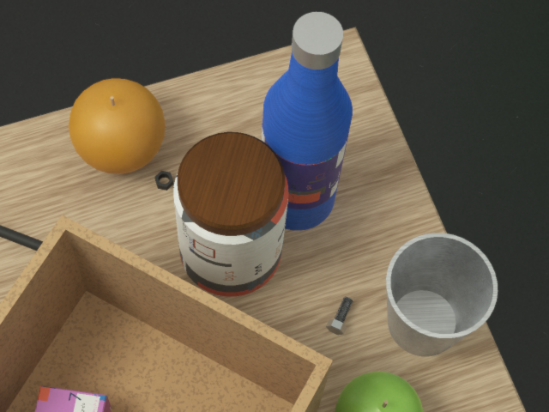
Who is nearer to the camera, the nut at (x=164, y=175) or the jar at (x=231, y=213)?
=> the jar
Who is nearer to the camera, the spot at pixel (x=334, y=22) or the spot at pixel (x=289, y=298)?
=> the spot at pixel (x=334, y=22)
Who is nearer to the camera, the bolt at (x=340, y=318) or the spot at pixel (x=82, y=86)?
=> the bolt at (x=340, y=318)
Who is nearer to the camera, the spot at pixel (x=320, y=87) or the spot at pixel (x=53, y=329)?
=> the spot at pixel (x=320, y=87)
Who is nearer to the camera, the spot at pixel (x=82, y=104) or the bottle at (x=310, y=120)?
=> the bottle at (x=310, y=120)
